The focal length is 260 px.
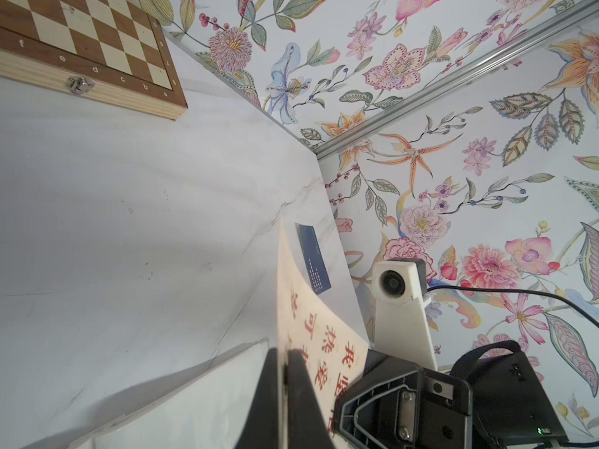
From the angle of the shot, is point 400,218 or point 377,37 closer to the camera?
point 377,37

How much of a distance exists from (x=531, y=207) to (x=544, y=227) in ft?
0.165

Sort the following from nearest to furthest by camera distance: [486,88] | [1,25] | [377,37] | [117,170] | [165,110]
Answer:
[1,25], [117,170], [165,110], [377,37], [486,88]

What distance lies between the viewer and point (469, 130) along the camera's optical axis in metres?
0.722

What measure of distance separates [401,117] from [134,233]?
0.804 metres

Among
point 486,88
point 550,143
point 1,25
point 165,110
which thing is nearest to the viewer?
point 1,25

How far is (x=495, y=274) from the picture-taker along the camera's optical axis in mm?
667

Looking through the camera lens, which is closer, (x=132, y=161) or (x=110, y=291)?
(x=110, y=291)

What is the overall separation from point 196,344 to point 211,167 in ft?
0.739

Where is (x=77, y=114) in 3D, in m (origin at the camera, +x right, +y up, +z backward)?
(-0.209, 0.097, -0.236)

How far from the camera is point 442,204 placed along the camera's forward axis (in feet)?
2.416

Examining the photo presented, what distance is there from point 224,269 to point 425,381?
9.61 inches

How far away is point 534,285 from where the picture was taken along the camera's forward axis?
0.630 metres

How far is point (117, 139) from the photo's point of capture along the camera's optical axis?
0.860 ft

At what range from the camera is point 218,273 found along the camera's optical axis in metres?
0.325

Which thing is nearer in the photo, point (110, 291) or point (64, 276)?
point (64, 276)

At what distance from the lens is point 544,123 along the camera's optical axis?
64.8 cm

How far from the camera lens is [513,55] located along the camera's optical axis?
68.2 cm

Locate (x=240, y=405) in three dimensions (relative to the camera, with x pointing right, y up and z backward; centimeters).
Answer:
(-6.5, -18.6, -28.7)

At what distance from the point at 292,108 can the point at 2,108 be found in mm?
594

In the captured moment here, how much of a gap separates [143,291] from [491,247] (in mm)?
769

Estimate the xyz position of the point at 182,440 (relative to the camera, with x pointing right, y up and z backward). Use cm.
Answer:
(-10.1, -17.3, -22.2)

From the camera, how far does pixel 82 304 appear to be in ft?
0.639
